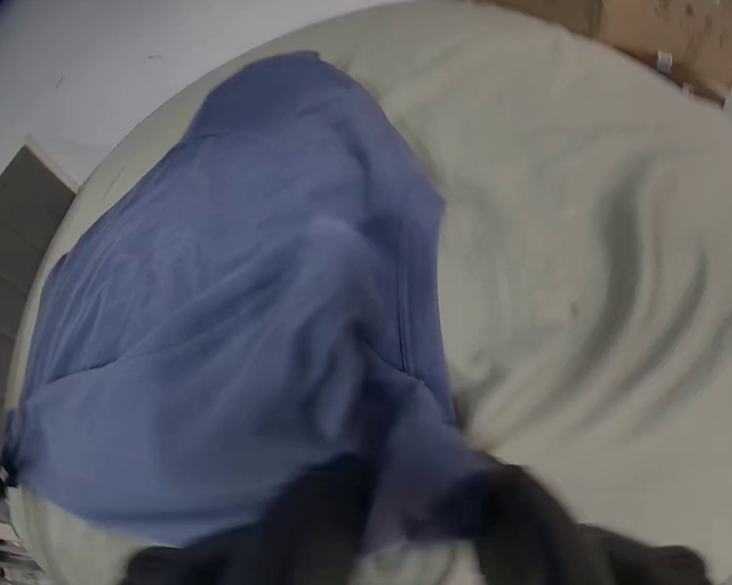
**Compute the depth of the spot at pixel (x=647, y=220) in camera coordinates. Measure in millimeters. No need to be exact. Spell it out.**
One hundred twenty-two millimetres.

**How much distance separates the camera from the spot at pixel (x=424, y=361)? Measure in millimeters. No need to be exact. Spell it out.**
One hundred twenty-four millimetres.

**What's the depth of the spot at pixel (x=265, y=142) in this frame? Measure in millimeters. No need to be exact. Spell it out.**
Two hundred thirteen millimetres.

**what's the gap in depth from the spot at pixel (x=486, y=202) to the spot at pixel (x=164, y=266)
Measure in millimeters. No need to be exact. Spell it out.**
Thirty-eight millimetres.

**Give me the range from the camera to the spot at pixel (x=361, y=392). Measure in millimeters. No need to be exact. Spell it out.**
One hundred twenty-six millimetres.

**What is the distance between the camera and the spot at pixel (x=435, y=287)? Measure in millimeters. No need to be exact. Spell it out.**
One hundred thirty-six millimetres.

